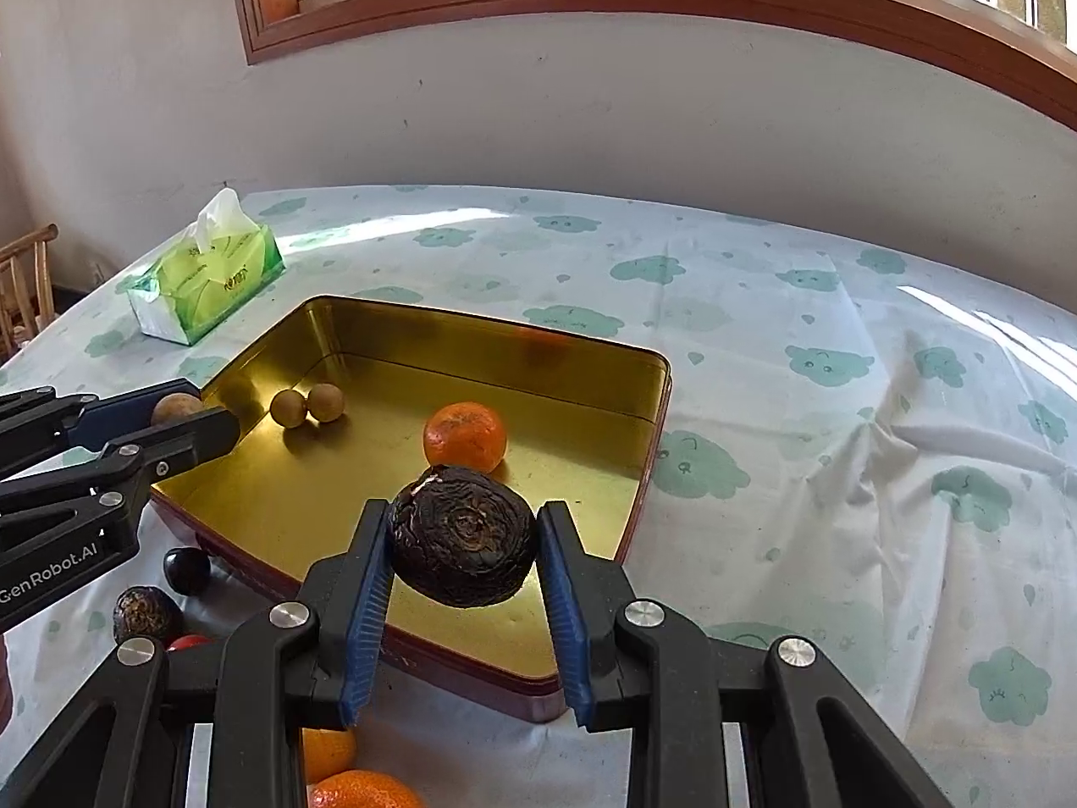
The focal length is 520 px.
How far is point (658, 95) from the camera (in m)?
0.543
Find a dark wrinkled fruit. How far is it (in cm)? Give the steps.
Pixel: (462, 547)
Edges: (392, 504), (528, 572)
Apparent span = sqrt((528 - 392)^2 + (572 - 504)^2) = 152 px
True span: about 3.3 cm
Depth = focal length * true span / apparent span = 520 * 3.3 / 152 = 11.3 cm
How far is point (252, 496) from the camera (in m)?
0.274
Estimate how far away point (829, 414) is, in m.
0.263
